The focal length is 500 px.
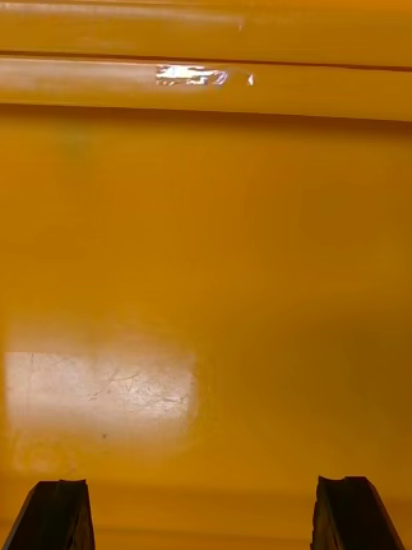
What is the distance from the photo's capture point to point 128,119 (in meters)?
0.23

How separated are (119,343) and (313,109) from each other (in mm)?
166

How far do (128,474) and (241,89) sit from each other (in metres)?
0.24

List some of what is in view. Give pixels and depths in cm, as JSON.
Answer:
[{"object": "yellow bin", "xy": [220, 246], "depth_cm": 24.8}]

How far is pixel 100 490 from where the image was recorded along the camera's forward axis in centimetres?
31.5

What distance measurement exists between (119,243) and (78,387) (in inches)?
3.62

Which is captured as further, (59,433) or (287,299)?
(59,433)

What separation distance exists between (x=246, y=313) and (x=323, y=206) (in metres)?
0.07

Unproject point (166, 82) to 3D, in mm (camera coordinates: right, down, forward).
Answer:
(-13, -62, 158)

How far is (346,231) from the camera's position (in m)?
0.24

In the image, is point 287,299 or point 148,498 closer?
point 287,299

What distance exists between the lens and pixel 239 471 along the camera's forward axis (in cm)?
30.4

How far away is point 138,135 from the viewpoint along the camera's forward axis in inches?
8.96

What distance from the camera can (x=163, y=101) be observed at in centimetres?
16.1

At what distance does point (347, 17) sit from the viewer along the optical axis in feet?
0.49

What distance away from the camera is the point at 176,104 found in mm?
161

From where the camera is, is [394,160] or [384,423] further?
[384,423]

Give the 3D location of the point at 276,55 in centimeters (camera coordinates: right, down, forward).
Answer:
(2.2, -6.8, 15.3)
